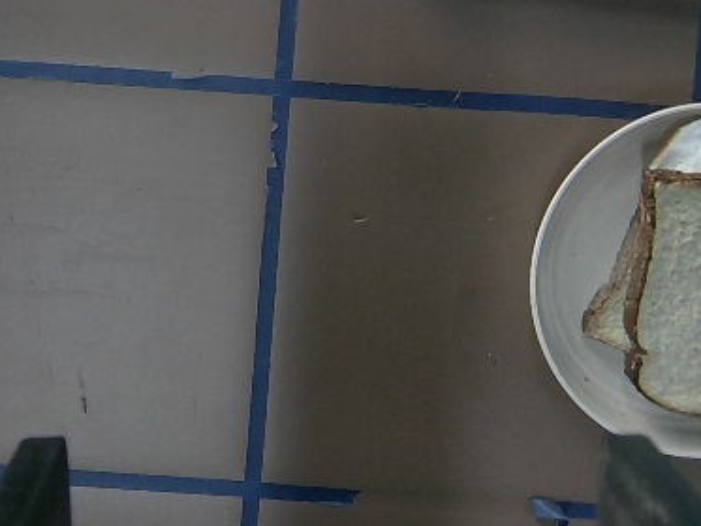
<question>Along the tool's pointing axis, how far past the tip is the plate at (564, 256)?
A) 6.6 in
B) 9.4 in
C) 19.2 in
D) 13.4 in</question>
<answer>D) 13.4 in</answer>
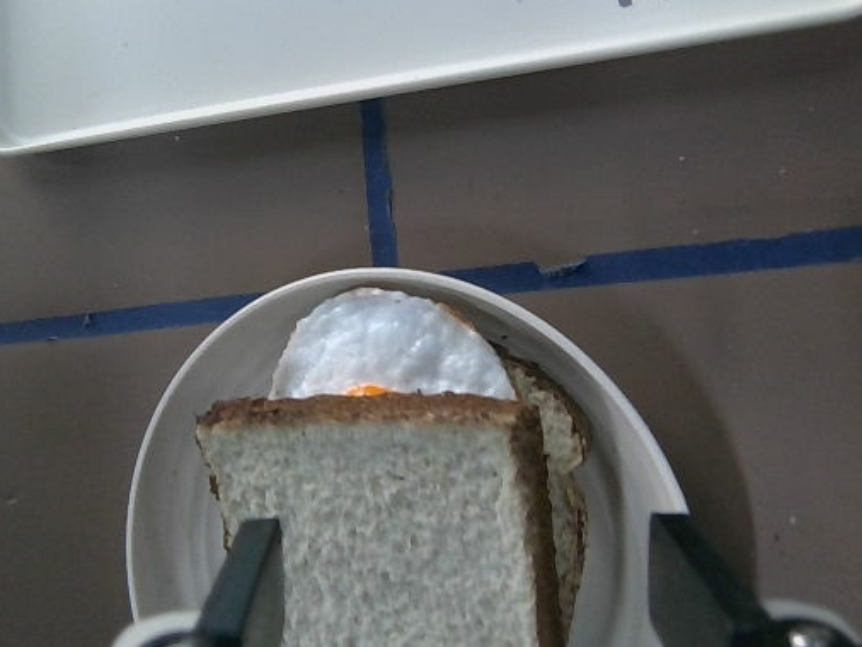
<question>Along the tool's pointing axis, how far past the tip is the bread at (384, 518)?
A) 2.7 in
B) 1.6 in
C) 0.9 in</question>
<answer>A) 2.7 in</answer>
